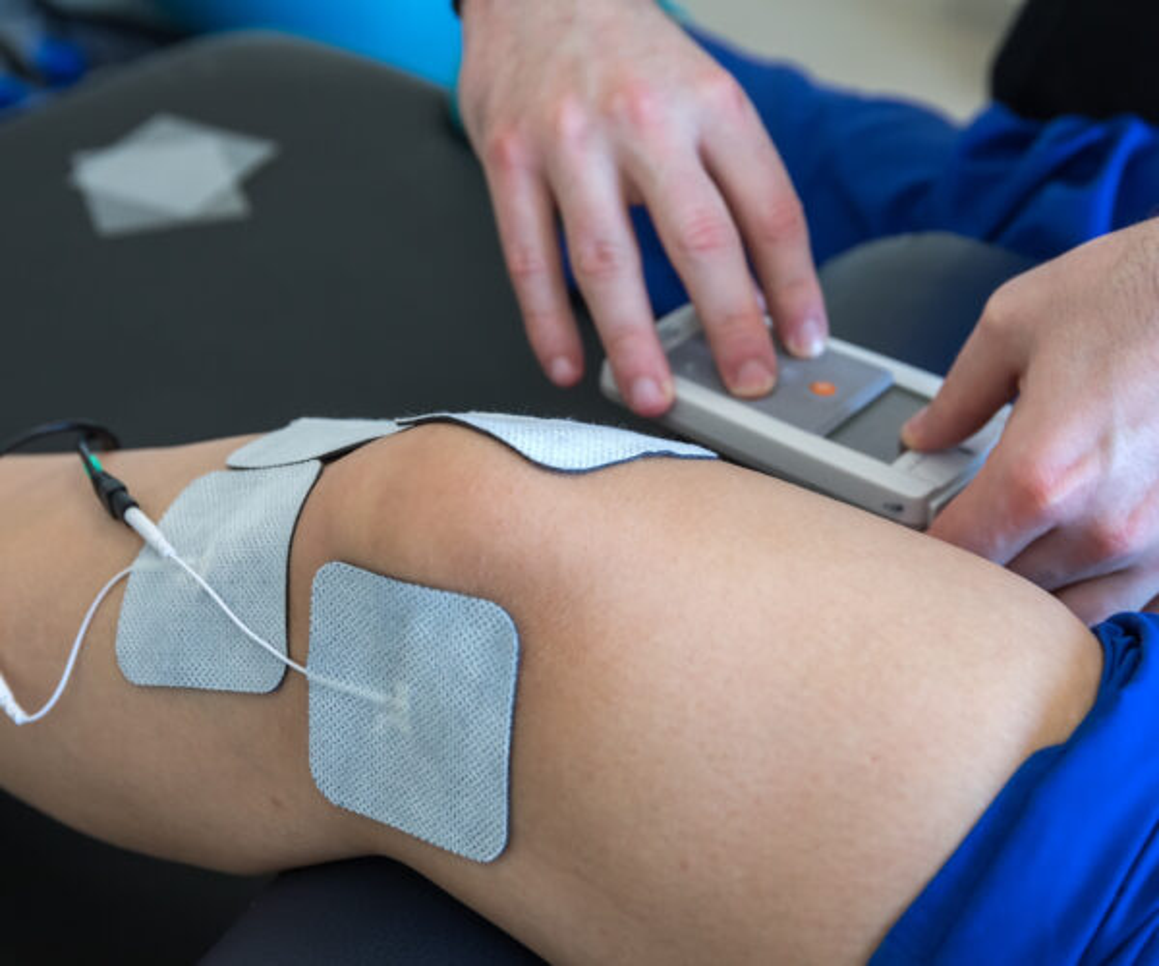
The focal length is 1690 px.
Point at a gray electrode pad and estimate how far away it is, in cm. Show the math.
Location: (566, 441)
Opposite edges: (400, 422), (713, 456)
Size in the image = √((713 − 400)² + (456 − 422)²) = 315 px
True size ≈ 7.9 cm
Depth = focal length × true size / size in the image = 1690 × 7.9 / 315 = 42.4 cm
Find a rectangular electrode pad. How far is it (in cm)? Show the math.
Location: (418, 706)
Opposite edges: (364, 570), (476, 860)
Size in the image = √((476 − 364)² + (860 − 570)²) = 311 px
True size ≈ 7.4 cm
Depth = focal length × true size / size in the image = 1690 × 7.4 / 311 = 40.2 cm
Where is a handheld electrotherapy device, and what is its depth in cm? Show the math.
Location: (821, 422)
Opposite edges: (605, 364), (976, 472)
Size in the image = √((976 − 605)² + (472 − 364)²) = 386 px
True size ≈ 12.3 cm
Depth = focal length × true size / size in the image = 1690 × 12.3 / 386 = 53.9 cm
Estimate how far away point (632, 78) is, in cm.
57.6
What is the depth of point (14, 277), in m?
0.742
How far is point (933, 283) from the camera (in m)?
0.609
